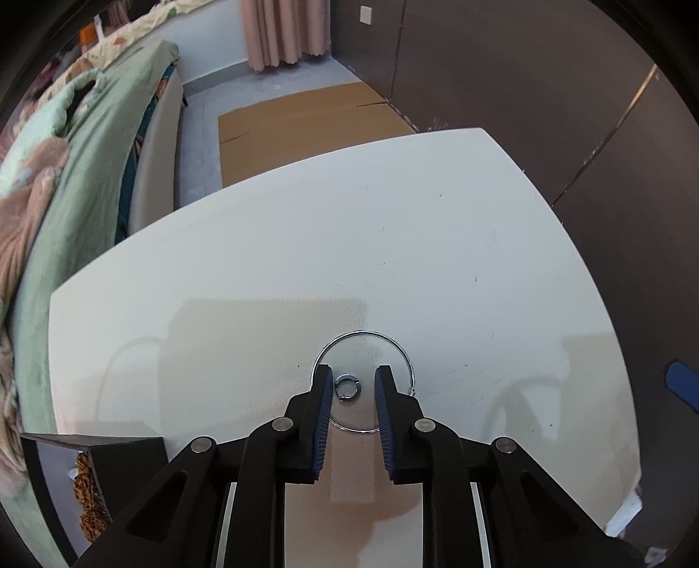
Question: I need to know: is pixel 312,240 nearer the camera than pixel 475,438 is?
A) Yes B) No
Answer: B)

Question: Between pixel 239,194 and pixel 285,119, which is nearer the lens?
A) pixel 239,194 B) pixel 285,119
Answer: A)

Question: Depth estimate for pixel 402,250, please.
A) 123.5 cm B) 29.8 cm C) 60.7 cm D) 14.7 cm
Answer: D)

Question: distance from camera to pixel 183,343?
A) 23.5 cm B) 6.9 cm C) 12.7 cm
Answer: C)

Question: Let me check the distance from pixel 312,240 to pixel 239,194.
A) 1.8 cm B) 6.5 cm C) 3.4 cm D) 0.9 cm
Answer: B)

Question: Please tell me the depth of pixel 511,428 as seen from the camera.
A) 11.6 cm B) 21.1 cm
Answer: A)

